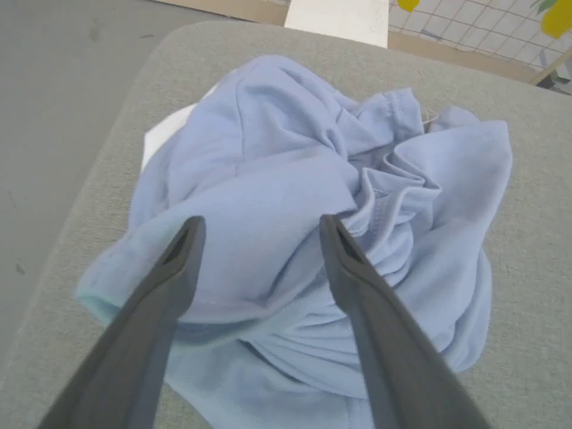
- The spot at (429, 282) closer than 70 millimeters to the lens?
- no
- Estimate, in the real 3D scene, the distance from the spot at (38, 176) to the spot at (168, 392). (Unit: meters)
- 0.598 meters or so.
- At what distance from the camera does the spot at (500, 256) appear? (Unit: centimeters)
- Roughly 20.1 centimeters from the viewpoint.
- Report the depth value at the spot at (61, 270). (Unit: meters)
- The camera is 0.172 meters from the spot at (61, 270).
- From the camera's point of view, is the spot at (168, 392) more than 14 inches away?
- no
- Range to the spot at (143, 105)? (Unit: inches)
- I'd say 9.0 inches.
